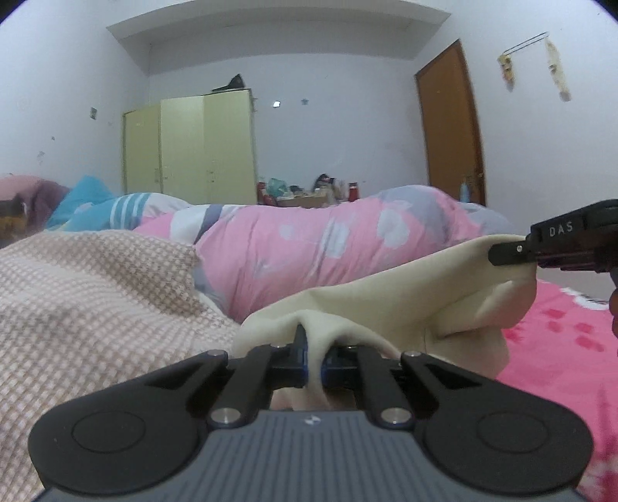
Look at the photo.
| line length the pink-and-white knitted blanket at (x=89, y=301) to the rolled pink floral duvet at (x=328, y=247) | 0.5 m |
| measured depth of the surface at (x=395, y=201) | 0.7 m |
| the pink-and-white knitted blanket at (x=89, y=301) camera range | 0.2 m |
| larger camera distance the surface at (x=219, y=48) or the rolled pink floral duvet at (x=328, y=247) | The surface at (x=219, y=48) |
| farther one between the surface at (x=74, y=173) and the surface at (x=80, y=306) | The surface at (x=74, y=173) |
| the surface at (x=491, y=104) range from camera | 1.5 m |
